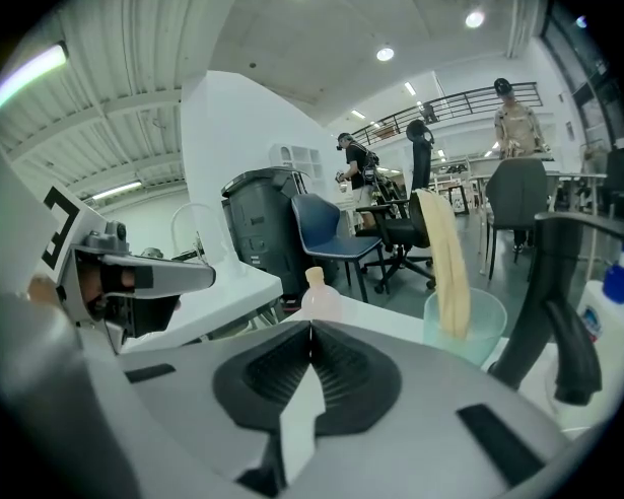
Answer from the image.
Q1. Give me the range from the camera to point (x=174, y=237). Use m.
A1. 0.453 m

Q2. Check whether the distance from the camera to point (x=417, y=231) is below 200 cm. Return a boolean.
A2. True

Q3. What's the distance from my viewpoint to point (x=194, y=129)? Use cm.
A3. 88.5 cm

